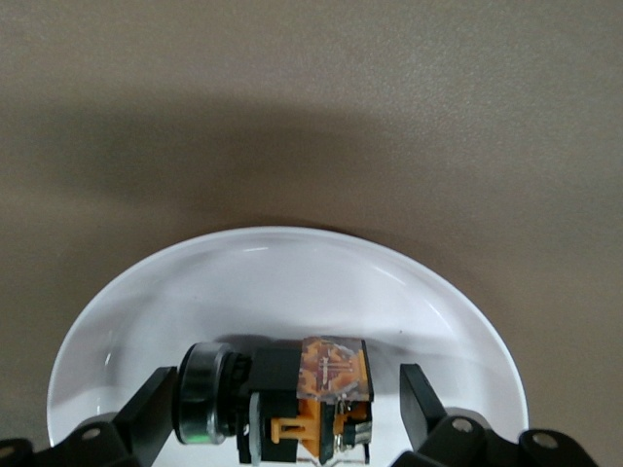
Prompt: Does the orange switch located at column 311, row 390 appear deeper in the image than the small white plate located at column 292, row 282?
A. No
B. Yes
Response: A

